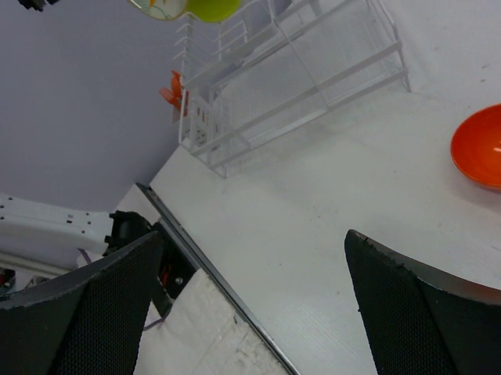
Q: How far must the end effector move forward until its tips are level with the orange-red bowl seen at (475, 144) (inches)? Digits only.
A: 8.0
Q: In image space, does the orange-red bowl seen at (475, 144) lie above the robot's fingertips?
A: yes
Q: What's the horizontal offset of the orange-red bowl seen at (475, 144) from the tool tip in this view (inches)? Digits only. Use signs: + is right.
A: 10.6
